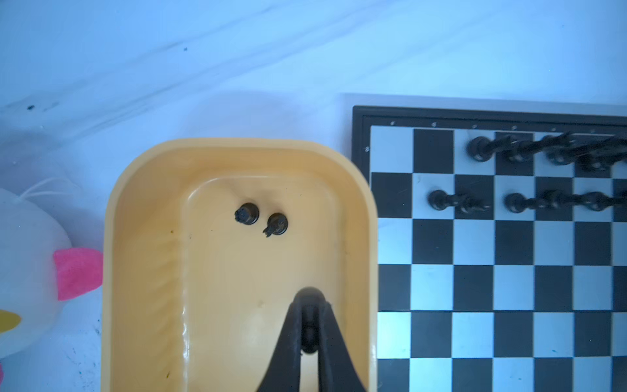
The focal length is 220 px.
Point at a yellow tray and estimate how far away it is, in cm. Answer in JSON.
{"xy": [201, 286], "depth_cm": 19.2}
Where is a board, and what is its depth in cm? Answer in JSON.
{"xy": [504, 287], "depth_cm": 18.6}
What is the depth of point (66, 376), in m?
0.189
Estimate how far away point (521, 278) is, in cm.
18.6
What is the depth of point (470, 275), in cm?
18.5
